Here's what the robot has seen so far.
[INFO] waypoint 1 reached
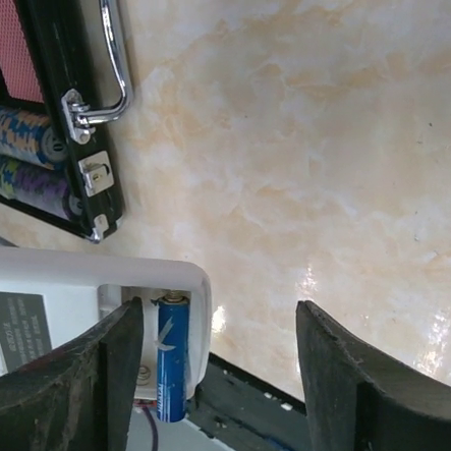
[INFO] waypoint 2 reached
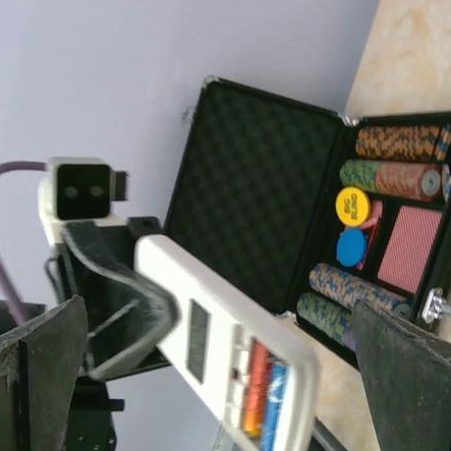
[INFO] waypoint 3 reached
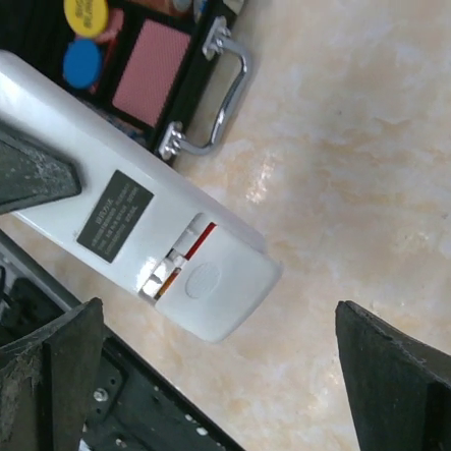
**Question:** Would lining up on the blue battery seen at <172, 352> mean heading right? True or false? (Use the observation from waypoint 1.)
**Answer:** false

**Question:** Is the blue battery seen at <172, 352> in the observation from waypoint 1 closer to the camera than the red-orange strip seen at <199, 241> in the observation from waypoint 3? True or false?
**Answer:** true

